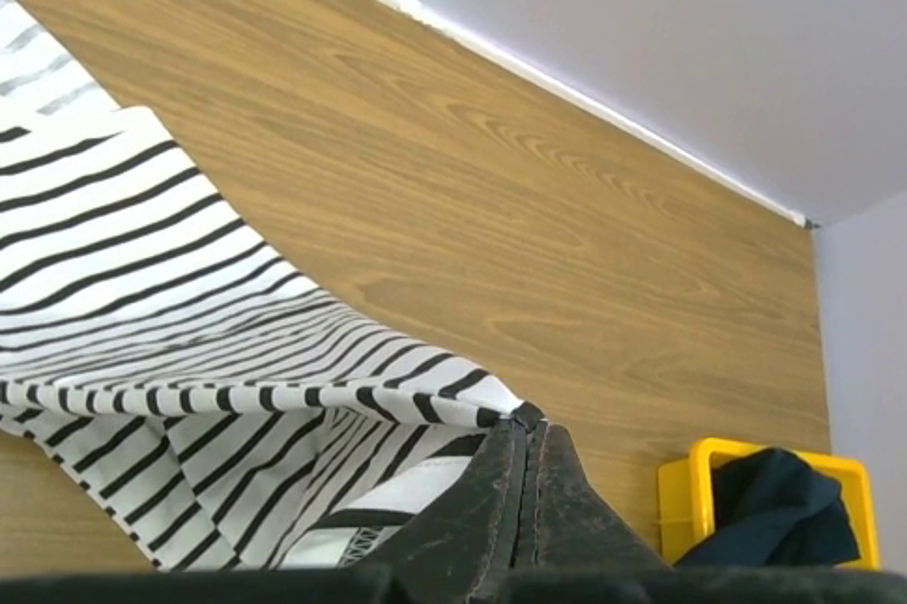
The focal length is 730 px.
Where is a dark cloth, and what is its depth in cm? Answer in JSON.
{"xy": [778, 511], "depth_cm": 55.8}
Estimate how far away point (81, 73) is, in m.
0.41
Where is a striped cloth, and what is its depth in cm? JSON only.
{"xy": [94, 324], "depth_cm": 37.9}
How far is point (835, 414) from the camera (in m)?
0.82
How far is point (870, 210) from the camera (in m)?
0.86
